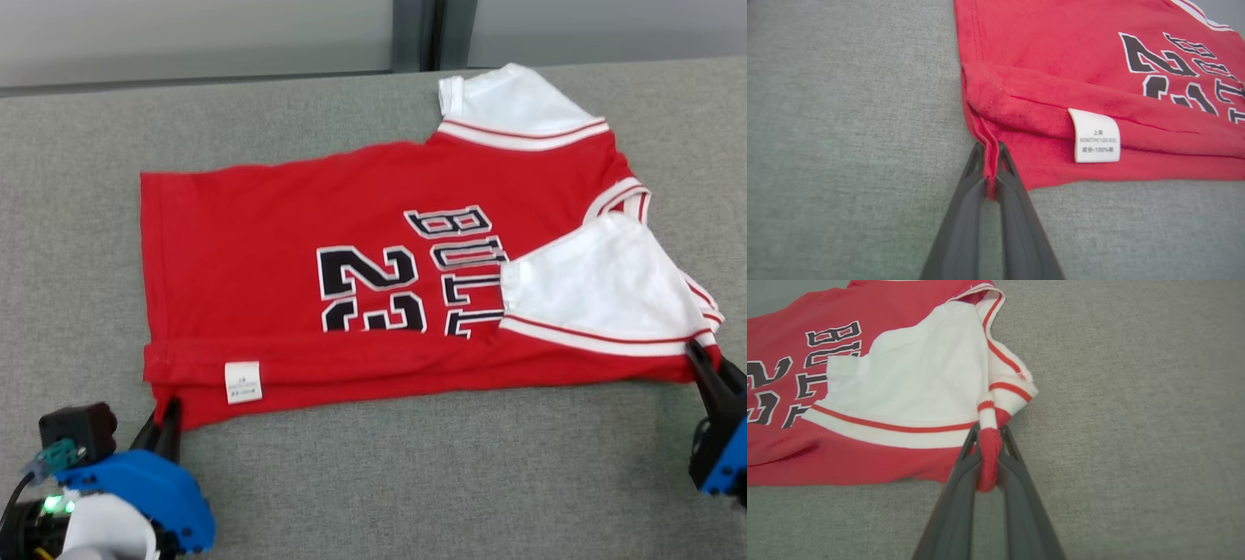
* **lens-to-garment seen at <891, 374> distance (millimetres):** 158
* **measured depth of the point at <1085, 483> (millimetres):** 121
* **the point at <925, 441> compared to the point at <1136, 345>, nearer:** point at <925, 441>
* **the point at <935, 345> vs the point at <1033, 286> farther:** point at <1033, 286>
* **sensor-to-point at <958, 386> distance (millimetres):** 134
